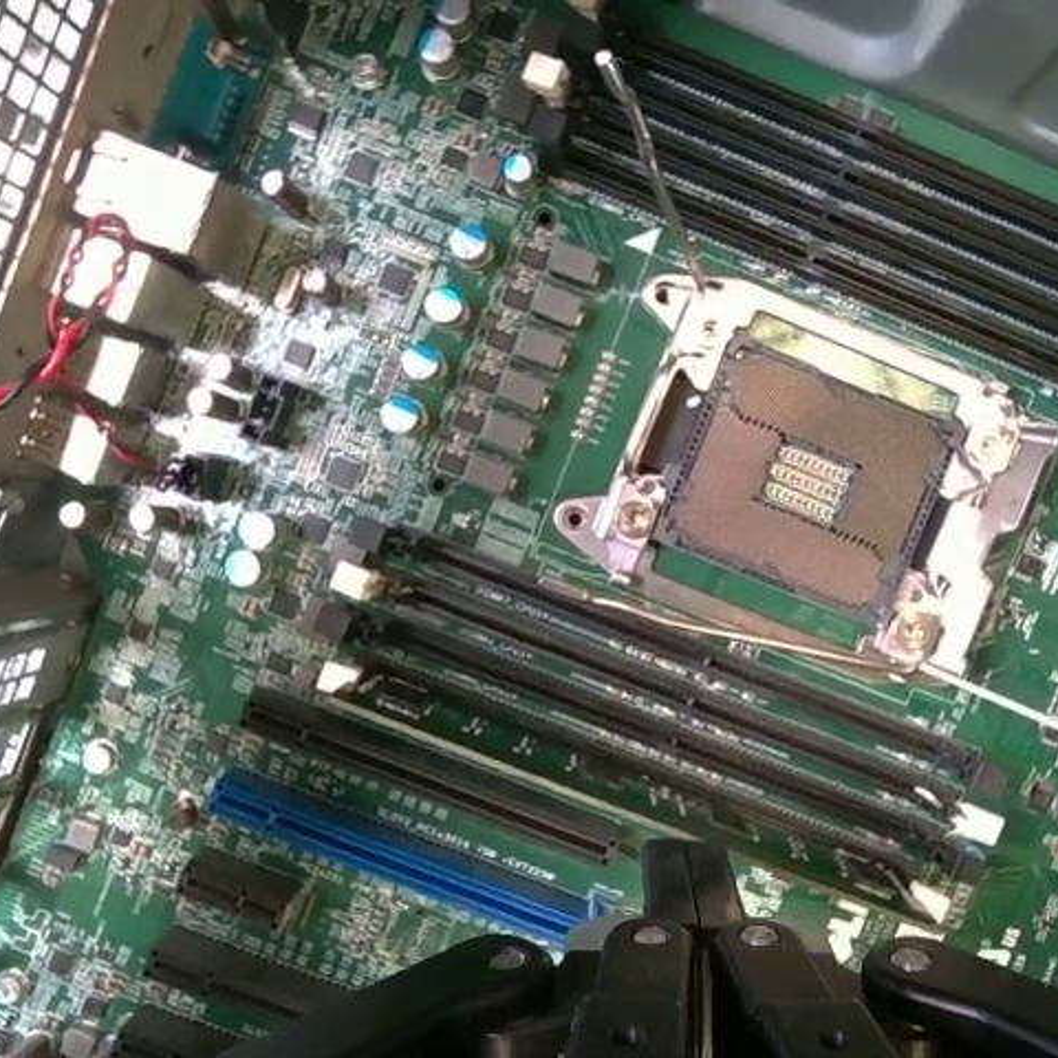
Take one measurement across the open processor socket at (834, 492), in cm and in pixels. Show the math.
True span: about 8.7 cm
Opposite edges: (639, 414), (989, 554)
Apparent span = sqrt((989 - 639)^2 + (554 - 414)^2) = 377 px
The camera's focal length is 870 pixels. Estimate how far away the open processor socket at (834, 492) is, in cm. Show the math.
Depth = focal length * true span / apparent span = 870 * 8.7 / 377 = 20.1 cm
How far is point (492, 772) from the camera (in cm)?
20.8
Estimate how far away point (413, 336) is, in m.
0.203
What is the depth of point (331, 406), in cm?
20.4
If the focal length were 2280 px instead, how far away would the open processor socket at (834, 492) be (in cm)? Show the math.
Depth = focal length * true span / apparent span = 2280 * 8.7 / 377 = 52.6 cm
